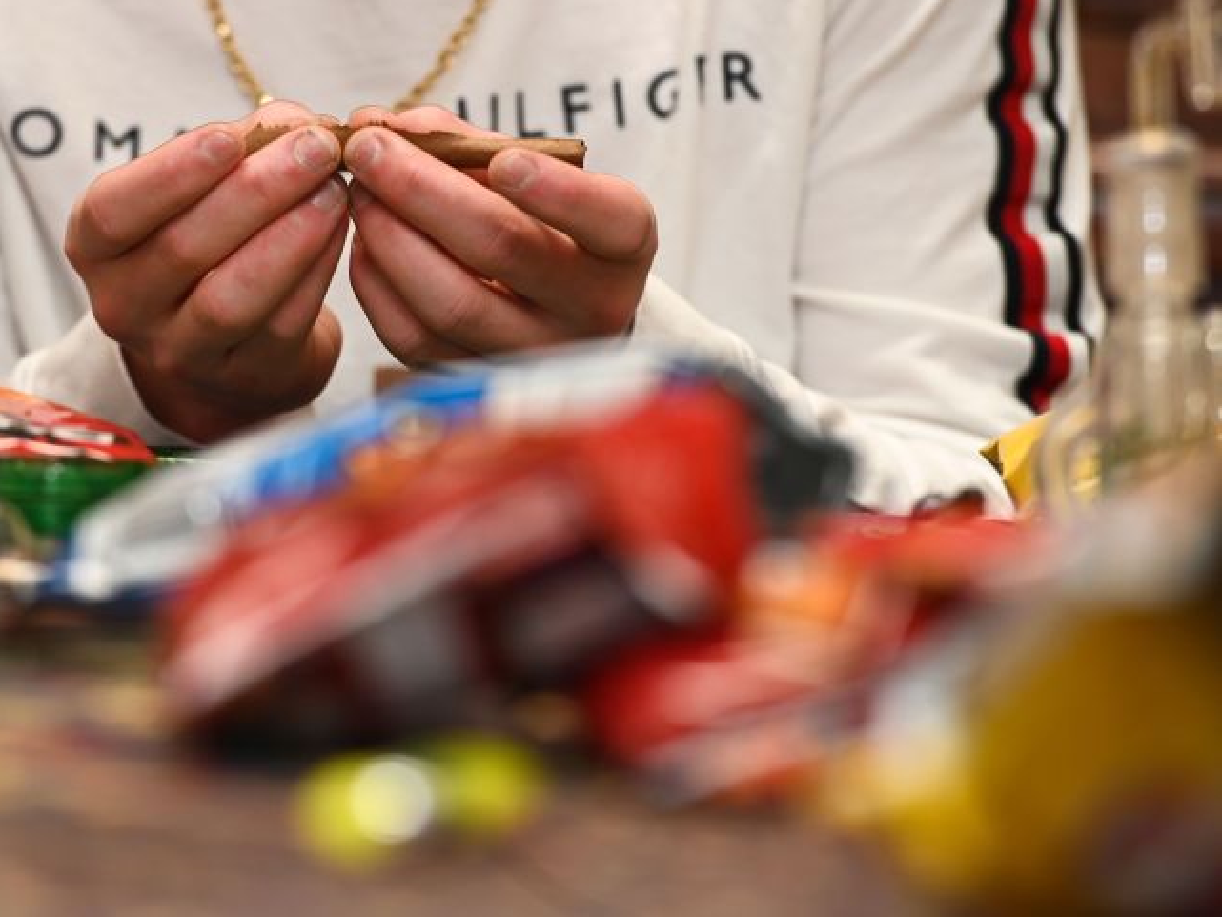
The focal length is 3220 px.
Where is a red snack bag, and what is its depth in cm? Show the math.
Position in the image: (466, 576)
Edge pixels: (168, 685), (746, 479)
Size in pixels = √((746 - 168)² + (685 - 479)²) = 614 px
Actual size ≈ 14.8 cm
Depth = focal length × actual size / size in pixels = 3220 × 14.8 / 614 = 77.6 cm
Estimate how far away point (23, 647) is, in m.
0.867
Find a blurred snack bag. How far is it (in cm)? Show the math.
Position in the image: (376, 429)
Edge pixels: (79, 527), (742, 378)
Size in pixels = √((742 - 79)² + (527 - 378)²) = 680 px
Actual size ≈ 18.3 cm
Depth = focal length × actual size / size in pixels = 3220 × 18.3 / 680 = 86.7 cm
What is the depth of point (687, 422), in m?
0.793
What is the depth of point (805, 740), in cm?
76.1
